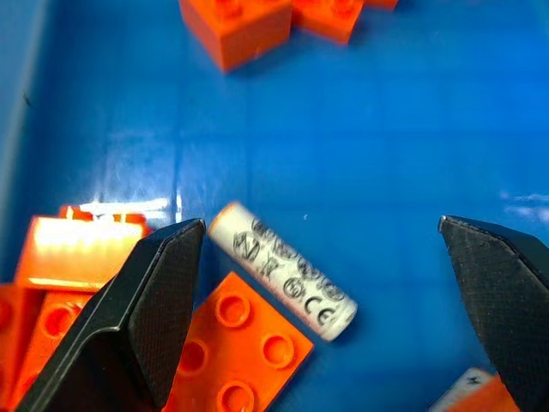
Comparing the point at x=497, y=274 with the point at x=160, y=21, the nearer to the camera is the point at x=497, y=274.
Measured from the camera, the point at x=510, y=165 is 12.8 cm away.
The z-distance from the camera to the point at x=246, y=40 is 12.6 cm.
